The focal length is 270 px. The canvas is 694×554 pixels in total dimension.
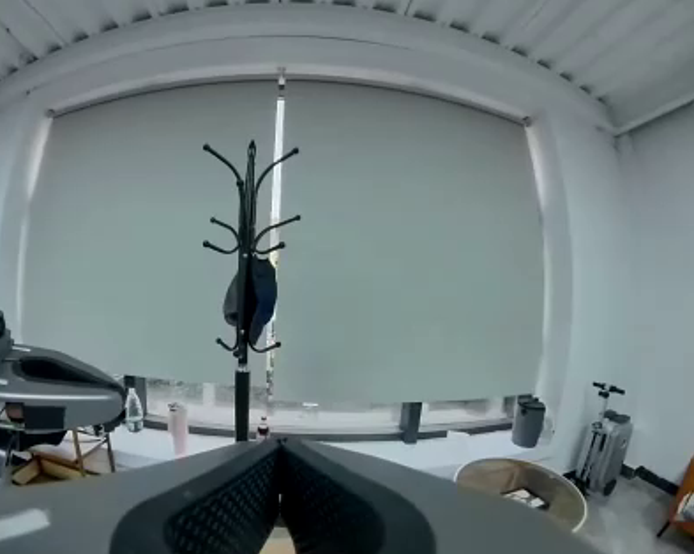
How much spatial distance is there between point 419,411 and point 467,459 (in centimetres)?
38.8

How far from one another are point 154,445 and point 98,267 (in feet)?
3.56

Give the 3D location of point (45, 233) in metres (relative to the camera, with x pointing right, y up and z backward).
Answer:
(-1.892, 0.374, -1.061)

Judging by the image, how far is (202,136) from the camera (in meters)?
1.34

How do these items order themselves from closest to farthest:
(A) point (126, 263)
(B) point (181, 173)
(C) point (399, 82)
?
(A) point (126, 263), (B) point (181, 173), (C) point (399, 82)

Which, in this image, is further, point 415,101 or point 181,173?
point 415,101

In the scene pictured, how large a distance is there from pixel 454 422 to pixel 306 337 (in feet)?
4.01

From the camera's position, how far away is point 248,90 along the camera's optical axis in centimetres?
142.1

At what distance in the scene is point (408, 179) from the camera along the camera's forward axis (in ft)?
5.11

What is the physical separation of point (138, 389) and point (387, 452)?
1531 mm

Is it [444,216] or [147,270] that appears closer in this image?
[147,270]

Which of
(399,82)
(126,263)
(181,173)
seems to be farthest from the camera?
(399,82)

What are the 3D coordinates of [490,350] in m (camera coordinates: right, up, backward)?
(0.891, -0.421, -1.568)

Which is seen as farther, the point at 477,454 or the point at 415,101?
the point at 415,101

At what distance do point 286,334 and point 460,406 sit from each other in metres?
1.32

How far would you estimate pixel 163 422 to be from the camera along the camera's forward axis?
121.1 cm

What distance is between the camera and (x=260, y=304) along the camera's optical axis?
761 mm

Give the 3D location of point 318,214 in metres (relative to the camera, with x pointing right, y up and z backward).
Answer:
(-0.144, 0.336, -1.424)

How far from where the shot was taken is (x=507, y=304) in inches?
63.92

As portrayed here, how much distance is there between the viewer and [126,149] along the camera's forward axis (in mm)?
1235

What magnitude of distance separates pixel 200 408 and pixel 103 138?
1891mm

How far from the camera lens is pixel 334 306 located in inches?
54.72

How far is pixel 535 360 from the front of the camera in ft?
5.40
